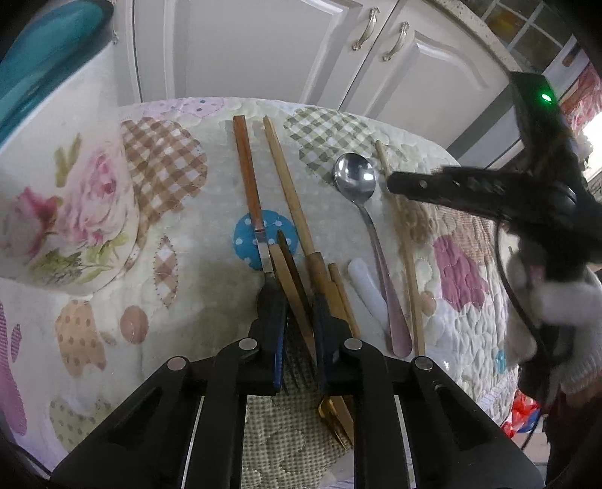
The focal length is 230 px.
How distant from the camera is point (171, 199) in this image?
13.7cm

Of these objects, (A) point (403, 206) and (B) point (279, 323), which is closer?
(B) point (279, 323)

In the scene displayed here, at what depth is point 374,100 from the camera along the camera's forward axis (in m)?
0.449

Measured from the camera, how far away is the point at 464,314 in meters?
0.168

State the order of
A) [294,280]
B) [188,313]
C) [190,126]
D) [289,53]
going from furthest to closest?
1. [289,53]
2. [190,126]
3. [294,280]
4. [188,313]

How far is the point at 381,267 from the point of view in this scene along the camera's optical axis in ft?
0.528

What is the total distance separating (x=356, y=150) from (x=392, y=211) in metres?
0.069

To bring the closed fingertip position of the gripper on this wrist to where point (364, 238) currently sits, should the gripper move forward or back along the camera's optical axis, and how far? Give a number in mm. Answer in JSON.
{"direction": "forward", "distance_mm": 36}

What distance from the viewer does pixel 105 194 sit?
2.81 inches

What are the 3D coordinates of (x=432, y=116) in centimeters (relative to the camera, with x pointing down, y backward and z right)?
(-36.3, -49.5, 37.6)

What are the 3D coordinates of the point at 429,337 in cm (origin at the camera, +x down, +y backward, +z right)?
(7.2, -15.0, 10.3)

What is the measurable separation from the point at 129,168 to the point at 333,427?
0.228 metres

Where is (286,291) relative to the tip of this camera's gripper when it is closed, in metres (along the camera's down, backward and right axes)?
(-0.008, -0.003, -0.006)

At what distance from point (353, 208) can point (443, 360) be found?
147mm

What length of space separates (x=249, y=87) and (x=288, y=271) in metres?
0.422

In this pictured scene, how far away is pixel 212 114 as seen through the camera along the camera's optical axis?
175mm

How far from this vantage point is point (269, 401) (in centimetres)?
10.7

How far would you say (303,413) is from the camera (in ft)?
0.357

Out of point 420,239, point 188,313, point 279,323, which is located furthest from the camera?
point 420,239

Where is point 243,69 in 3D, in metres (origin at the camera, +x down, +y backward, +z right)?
(-0.336, -0.337, -0.103)

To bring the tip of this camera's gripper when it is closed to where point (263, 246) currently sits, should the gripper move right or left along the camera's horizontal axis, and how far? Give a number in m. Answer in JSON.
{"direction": "left", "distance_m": 0.021}

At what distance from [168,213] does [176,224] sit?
1.1 centimetres

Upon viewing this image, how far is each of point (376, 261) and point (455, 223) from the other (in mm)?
130

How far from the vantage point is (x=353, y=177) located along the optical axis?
0.559 ft

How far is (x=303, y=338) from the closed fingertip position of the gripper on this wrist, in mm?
19

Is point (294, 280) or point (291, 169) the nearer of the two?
point (294, 280)

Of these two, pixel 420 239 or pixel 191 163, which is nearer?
pixel 191 163
